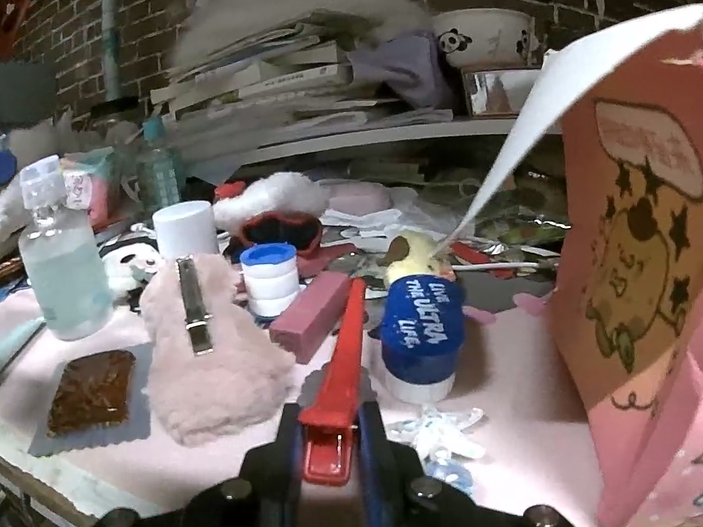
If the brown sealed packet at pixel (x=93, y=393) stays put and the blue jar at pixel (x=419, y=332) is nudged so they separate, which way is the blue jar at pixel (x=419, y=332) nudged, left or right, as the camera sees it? right
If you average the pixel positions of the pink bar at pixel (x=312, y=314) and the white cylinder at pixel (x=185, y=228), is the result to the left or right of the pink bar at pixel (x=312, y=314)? left
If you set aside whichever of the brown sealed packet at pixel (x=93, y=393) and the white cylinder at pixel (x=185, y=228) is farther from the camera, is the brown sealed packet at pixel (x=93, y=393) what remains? yes
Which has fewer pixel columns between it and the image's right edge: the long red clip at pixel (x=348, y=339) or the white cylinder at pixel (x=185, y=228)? the long red clip
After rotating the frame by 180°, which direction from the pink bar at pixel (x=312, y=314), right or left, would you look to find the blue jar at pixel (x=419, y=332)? left
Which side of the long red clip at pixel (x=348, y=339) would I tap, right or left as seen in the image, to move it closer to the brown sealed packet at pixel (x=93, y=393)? right
